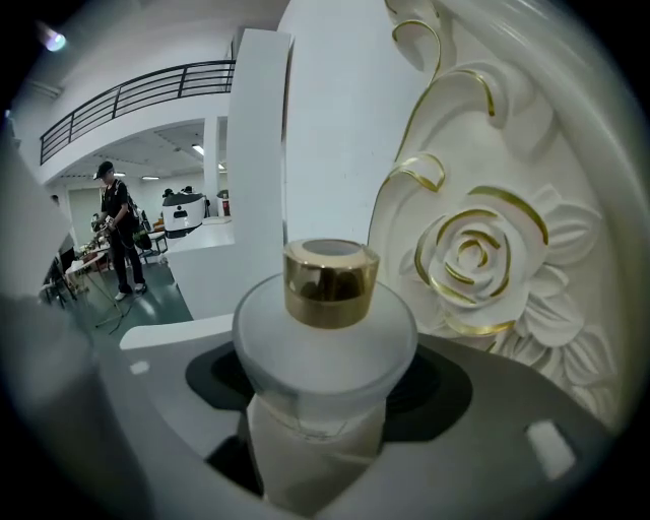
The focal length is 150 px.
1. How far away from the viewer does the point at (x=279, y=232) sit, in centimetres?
86.7 cm from the camera.
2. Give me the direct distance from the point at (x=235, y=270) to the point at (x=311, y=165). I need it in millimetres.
Approximately 724 mm.
